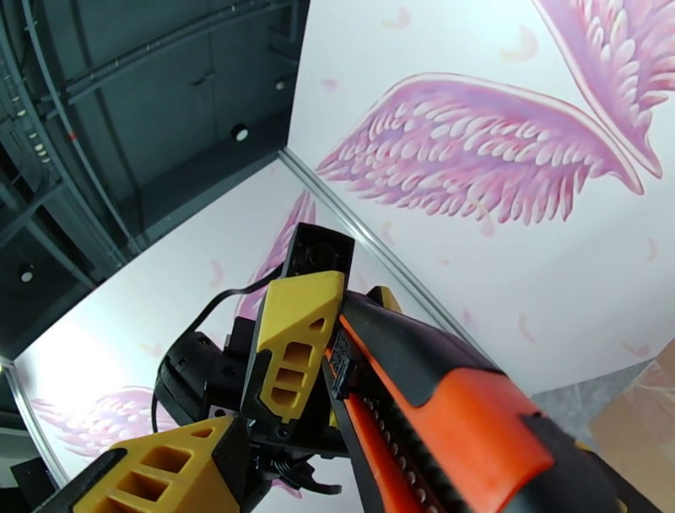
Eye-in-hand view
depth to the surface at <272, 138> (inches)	138.3
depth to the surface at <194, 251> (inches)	33.1
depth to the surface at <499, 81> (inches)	16.9
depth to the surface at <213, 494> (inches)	2.4
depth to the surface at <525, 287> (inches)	24.1
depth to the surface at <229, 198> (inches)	36.5
